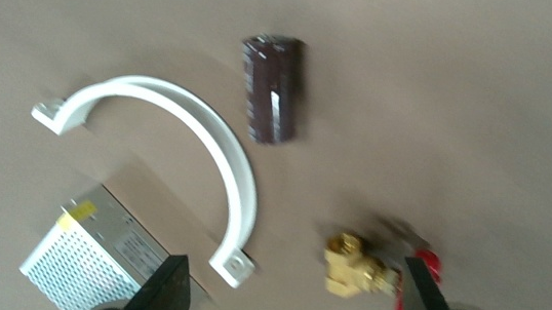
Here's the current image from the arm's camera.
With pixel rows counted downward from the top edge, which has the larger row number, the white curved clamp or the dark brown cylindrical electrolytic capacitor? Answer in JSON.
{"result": "the white curved clamp"}
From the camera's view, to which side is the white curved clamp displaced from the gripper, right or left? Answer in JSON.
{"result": "left"}
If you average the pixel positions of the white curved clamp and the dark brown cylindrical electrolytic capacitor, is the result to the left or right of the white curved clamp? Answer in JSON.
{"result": "right"}
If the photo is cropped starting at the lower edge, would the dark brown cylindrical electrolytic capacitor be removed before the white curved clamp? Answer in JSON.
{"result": "no"}
